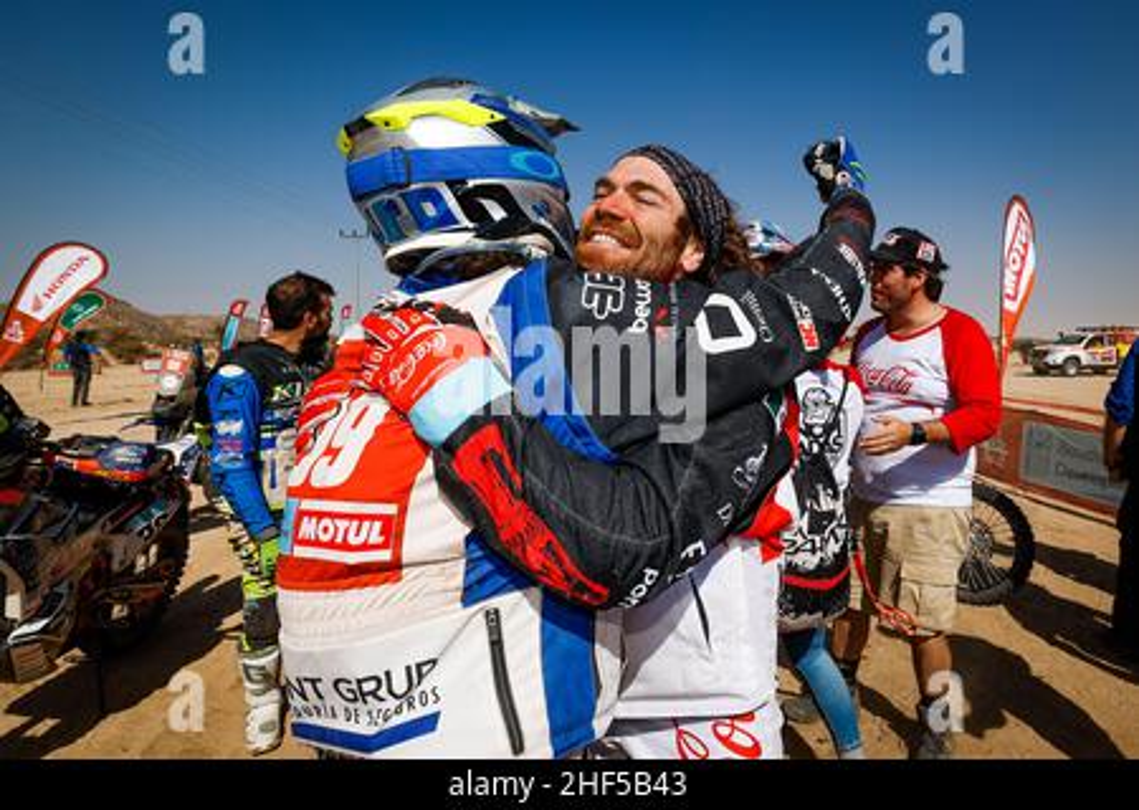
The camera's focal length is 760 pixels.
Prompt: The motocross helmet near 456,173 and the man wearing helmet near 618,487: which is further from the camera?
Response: The motocross helmet is more distant.

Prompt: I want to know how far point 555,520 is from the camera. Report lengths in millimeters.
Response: 940 millimeters.

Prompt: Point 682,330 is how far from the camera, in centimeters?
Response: 104.1 centimeters, roughly.

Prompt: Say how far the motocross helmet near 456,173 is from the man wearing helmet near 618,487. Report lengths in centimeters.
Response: The distance is about 55.6 centimeters.

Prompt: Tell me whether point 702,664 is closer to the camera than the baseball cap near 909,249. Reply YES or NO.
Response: YES.

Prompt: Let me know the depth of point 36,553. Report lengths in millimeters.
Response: Somewhere near 2297 millimeters.

